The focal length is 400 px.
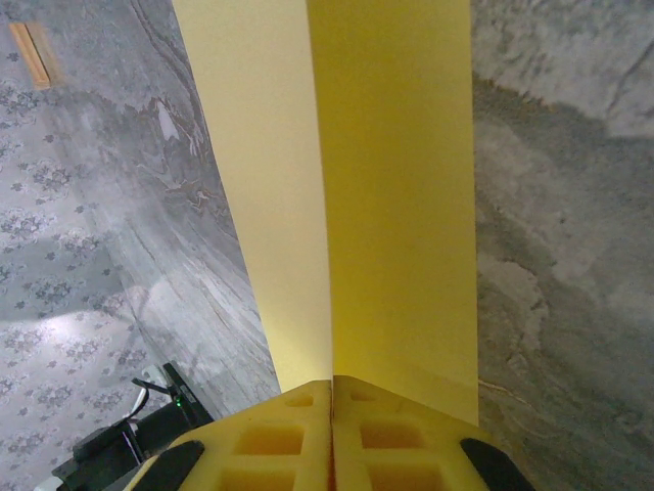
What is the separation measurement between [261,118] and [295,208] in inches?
1.05

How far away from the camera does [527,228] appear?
6.3 cm

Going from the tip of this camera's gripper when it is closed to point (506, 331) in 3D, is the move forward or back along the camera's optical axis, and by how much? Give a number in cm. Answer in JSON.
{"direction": "back", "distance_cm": 1.9}

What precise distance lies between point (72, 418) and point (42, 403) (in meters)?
0.059

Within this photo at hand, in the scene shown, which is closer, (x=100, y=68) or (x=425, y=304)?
(x=425, y=304)

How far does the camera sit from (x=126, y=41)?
0.183 meters

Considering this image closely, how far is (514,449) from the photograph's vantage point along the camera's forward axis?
8.4cm

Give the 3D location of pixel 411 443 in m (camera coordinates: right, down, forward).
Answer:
(0.015, 0.036, 0.072)

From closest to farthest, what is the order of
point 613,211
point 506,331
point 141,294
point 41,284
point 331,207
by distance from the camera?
point 613,211
point 506,331
point 331,207
point 141,294
point 41,284

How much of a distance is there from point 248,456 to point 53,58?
0.438 m

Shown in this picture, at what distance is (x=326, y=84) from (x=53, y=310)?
738 millimetres

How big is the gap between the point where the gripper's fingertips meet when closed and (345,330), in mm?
18

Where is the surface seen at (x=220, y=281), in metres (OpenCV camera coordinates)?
(-0.057, 0.019, 0.209)

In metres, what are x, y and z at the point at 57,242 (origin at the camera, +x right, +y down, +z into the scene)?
(-0.436, -0.005, 0.636)

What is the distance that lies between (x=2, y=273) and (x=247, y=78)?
686 mm

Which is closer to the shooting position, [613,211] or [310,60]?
[613,211]

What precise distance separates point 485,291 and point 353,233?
0.108 ft

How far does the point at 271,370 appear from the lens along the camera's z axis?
19.8 cm

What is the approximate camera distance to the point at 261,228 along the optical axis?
0.460 feet

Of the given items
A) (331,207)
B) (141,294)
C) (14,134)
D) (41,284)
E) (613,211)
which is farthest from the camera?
(41,284)

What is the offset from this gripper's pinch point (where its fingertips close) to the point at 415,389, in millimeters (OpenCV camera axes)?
(21, 0, 6)

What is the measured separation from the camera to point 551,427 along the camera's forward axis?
0.242ft

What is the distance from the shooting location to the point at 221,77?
122 mm

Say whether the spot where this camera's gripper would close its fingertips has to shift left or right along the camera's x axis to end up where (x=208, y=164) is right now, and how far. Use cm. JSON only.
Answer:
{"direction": "left", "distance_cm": 4.9}

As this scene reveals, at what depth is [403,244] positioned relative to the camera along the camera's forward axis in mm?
85

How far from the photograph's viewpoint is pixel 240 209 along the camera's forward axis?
14.8cm

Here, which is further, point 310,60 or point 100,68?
point 100,68
